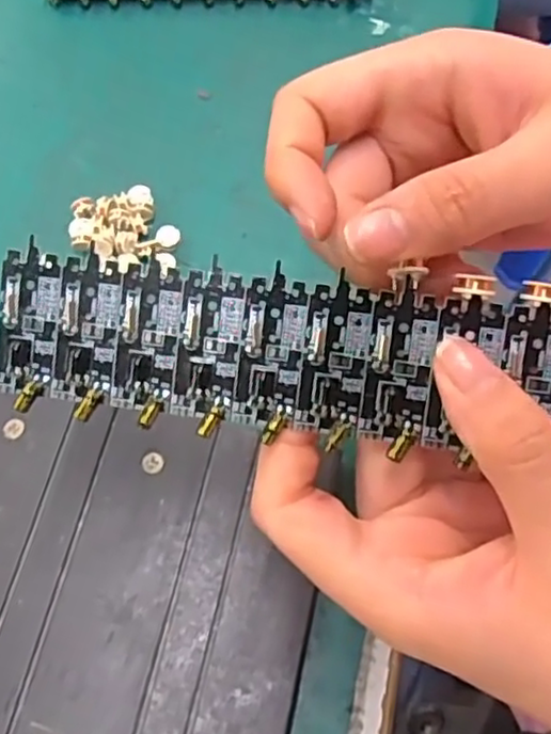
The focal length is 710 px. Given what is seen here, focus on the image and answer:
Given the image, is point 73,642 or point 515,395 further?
point 73,642

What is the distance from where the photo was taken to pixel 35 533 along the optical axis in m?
0.241

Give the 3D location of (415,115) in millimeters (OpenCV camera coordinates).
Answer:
(35, -64, 177)

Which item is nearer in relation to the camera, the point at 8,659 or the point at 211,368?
the point at 211,368

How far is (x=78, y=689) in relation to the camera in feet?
0.737

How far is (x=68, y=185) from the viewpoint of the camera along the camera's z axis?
1.013 feet

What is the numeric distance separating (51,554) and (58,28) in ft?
0.836

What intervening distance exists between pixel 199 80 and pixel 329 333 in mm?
204

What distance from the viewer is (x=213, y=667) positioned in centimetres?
22.6

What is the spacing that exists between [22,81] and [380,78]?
8.84 inches

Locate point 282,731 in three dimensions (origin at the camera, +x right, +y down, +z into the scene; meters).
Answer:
(0.001, 0.108, 0.220)

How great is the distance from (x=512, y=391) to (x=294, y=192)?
0.069 m

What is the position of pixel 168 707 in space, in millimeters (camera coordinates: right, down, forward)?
(-33, 103, 222)

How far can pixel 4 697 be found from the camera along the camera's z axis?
0.734 feet

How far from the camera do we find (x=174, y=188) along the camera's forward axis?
305 millimetres

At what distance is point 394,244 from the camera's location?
6.37 inches

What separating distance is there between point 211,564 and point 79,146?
197mm

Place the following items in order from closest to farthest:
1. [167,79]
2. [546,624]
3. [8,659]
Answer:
[546,624], [8,659], [167,79]

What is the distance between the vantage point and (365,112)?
17.6 centimetres

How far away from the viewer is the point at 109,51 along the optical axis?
0.332 metres

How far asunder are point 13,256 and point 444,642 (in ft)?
0.455

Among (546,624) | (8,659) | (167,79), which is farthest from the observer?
(167,79)
